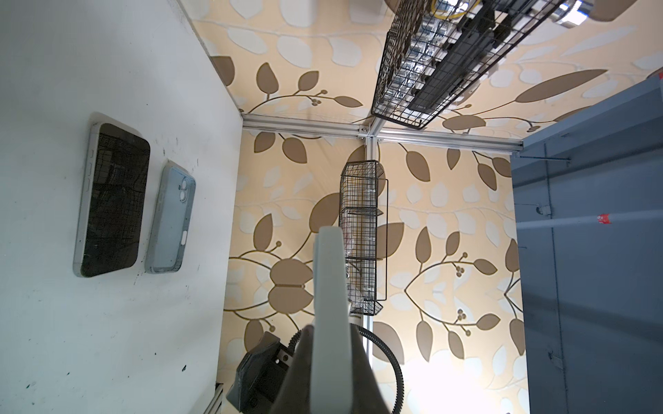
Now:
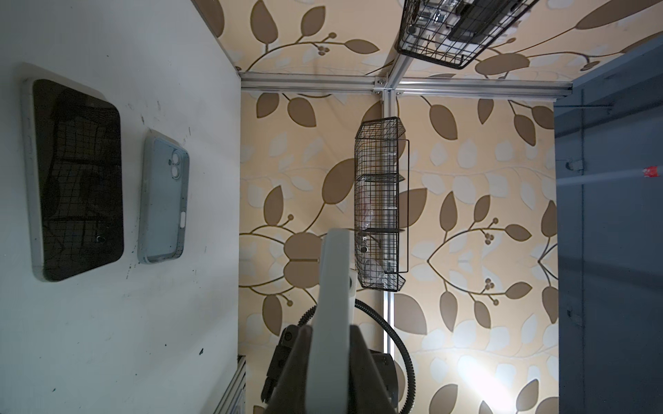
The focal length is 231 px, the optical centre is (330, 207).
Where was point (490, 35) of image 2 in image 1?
[436, 110]
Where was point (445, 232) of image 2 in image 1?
[421, 263]
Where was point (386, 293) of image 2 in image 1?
[366, 318]
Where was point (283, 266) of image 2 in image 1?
[268, 291]
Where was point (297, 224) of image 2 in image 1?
[285, 250]
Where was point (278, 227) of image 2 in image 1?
[266, 253]
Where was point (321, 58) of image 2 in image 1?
[314, 107]
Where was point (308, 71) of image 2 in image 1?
[302, 116]
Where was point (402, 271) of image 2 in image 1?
[381, 299]
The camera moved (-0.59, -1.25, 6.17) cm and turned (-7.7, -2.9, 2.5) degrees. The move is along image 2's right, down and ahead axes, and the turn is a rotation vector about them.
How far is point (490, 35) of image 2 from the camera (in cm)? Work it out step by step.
Same point in image 1: (436, 110)
Lens distortion: small, but non-square pixels can throw off triangulation
Depth by eye: about 24.7 cm
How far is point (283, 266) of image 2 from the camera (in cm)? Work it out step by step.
Same point in image 1: (268, 291)
Lens distortion: small
Corrected for the turn = (268, 291) rotated by (7.7, 2.9, -2.5) degrees = (285, 259)
Parallax in y = 259 - 266 = -7 px, too small to triangulate
Depth by eye: about 67.0 cm
